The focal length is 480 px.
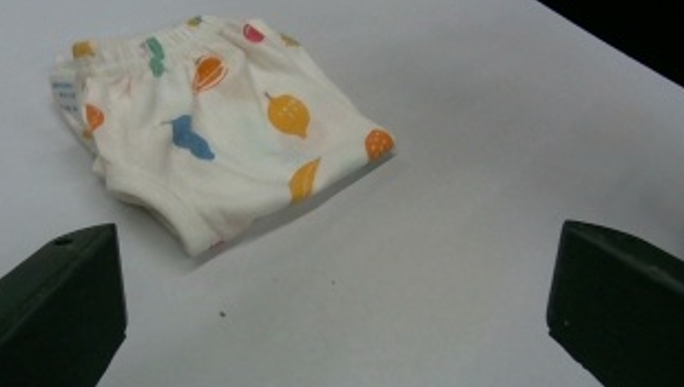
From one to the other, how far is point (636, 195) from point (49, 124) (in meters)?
0.380

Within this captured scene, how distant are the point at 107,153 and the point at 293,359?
12.5cm

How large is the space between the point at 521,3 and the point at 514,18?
43 millimetres

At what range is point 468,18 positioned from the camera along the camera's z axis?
46.5 centimetres

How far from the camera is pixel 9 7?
0.287m

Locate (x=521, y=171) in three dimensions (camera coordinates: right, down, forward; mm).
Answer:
(120, -15, 336)

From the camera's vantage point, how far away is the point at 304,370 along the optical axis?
7.90 inches

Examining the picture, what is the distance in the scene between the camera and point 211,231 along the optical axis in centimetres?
21.4

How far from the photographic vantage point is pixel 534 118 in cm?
38.4

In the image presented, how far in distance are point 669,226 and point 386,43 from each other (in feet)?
0.788

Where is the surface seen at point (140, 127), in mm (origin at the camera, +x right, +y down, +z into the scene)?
(-97, -32, 225)

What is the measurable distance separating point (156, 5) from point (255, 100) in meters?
0.122

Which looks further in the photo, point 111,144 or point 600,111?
point 600,111

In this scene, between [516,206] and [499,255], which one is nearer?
[499,255]

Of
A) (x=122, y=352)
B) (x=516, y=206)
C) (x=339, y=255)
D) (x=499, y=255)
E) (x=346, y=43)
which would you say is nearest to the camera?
(x=122, y=352)

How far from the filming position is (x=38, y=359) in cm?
6.1

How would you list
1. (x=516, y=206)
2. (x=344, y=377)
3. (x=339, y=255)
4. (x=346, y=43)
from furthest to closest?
1. (x=346, y=43)
2. (x=516, y=206)
3. (x=339, y=255)
4. (x=344, y=377)

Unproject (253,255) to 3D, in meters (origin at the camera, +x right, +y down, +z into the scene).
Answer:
(-0.043, 0.030, 0.229)

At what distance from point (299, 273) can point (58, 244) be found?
0.515 feet

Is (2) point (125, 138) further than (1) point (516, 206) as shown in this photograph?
No

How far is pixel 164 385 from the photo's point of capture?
0.587 ft

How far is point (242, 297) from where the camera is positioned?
213 millimetres

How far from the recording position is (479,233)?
0.286 m
